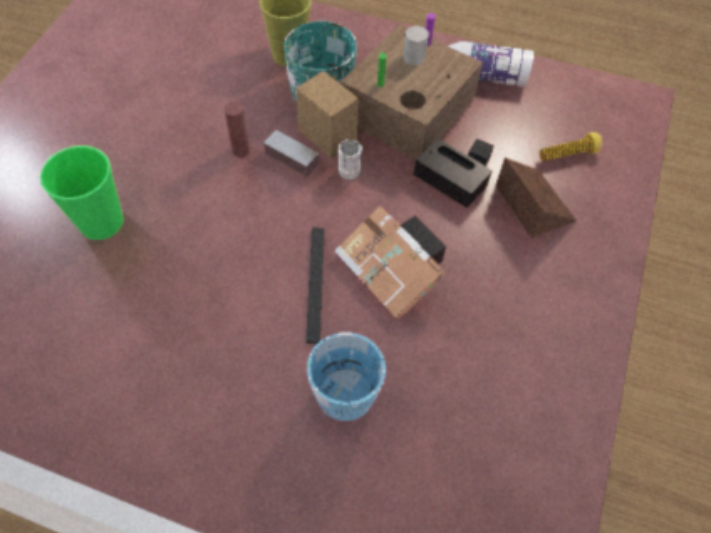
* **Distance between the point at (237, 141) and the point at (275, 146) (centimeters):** 5.7
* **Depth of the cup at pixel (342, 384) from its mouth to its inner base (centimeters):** 8.0
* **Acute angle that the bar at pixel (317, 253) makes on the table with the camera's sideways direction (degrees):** 90
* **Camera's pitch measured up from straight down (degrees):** 32
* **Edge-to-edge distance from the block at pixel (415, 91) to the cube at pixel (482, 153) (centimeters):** 5.4
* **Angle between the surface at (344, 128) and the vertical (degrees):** 0
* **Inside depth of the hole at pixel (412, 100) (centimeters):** 3.1
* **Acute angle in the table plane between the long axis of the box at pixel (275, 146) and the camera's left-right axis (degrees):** 34
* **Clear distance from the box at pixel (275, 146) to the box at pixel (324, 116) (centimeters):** 2.0
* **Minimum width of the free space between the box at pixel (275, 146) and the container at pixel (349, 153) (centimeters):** 3.2
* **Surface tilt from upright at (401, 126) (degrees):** 0
